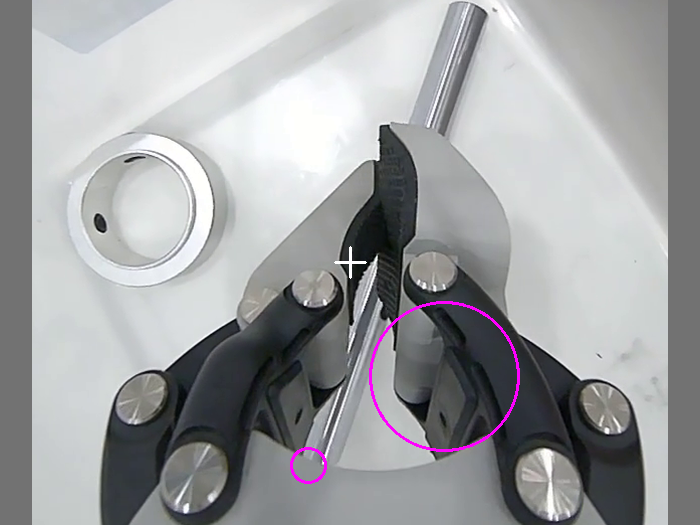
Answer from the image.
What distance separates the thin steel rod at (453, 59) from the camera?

about 15.4 centimetres

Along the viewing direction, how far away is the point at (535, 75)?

about 15.2 centimetres

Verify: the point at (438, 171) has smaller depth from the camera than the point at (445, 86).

yes

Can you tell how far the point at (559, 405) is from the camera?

about 7.7 centimetres

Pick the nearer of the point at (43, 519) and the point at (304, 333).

the point at (304, 333)

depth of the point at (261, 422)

about 7.9 centimetres

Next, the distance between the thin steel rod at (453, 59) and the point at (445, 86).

about 1.0 centimetres

